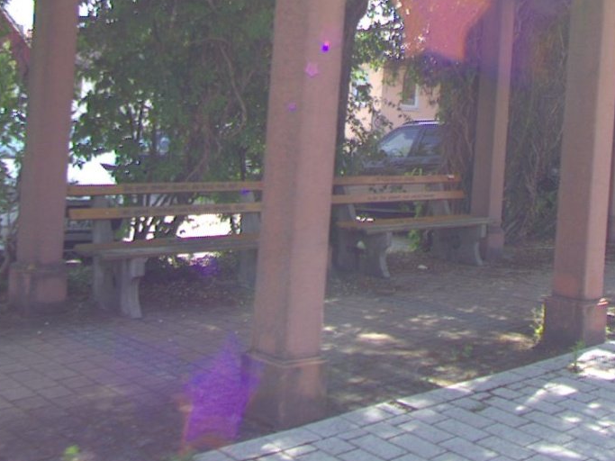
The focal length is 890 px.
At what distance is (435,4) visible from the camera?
358 inches

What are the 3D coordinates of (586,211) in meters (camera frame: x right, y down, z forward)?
(3.32, -0.24, 10.84)

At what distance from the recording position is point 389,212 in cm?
961

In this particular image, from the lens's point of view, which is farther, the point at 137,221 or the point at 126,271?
the point at 126,271

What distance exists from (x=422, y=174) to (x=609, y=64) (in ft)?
11.3

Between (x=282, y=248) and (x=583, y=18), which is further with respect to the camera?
(x=583, y=18)

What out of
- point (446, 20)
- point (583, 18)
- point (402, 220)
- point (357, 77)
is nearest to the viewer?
point (402, 220)

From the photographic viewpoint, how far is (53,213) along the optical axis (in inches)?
238

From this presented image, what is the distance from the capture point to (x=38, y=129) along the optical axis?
641 cm

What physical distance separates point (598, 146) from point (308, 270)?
4673 millimetres

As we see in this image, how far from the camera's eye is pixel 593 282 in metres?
8.24

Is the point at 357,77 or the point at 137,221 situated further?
the point at 357,77

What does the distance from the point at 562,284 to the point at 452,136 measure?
6.08 feet

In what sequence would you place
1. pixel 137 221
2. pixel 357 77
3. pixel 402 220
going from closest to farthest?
pixel 137 221 < pixel 402 220 < pixel 357 77

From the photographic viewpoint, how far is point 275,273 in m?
8.01

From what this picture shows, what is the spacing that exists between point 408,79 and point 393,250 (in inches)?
67.0

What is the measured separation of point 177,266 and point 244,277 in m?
0.56

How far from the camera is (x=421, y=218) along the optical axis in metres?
8.84

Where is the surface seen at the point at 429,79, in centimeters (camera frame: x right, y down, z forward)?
(125, -149, 913)

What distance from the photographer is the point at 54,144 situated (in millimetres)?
6491

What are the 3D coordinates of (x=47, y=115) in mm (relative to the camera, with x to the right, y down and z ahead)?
(-1927, -815, 6496)

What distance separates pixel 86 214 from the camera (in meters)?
15.4

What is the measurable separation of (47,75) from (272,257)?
2.89 m
